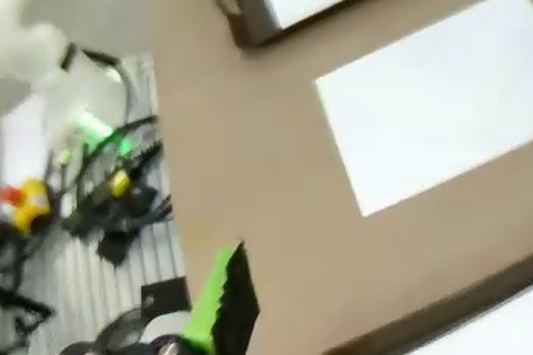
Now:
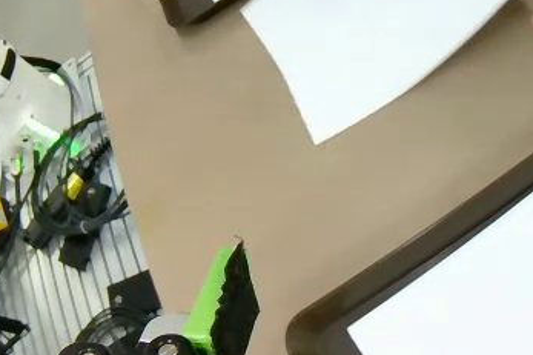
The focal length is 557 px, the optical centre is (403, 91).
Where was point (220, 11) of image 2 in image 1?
[286, 37]
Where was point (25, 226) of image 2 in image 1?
[66, 214]
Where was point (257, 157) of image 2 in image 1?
[307, 190]
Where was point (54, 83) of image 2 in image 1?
[112, 80]
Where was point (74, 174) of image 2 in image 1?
[122, 172]
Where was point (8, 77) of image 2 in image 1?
[66, 69]
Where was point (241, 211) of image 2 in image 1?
[286, 240]
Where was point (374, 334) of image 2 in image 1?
out of view
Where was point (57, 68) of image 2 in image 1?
[116, 64]
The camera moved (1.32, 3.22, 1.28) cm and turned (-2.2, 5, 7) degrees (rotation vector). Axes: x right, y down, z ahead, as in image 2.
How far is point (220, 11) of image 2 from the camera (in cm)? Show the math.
Same point in image 1: (286, 37)
Lens distortion: too large to triangulate
Depth by eye ~ 74.3 cm
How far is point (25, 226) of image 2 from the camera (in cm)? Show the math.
Same point in image 1: (66, 214)
Lens distortion: too large to triangulate
Depth by eye ~ 80.6 cm
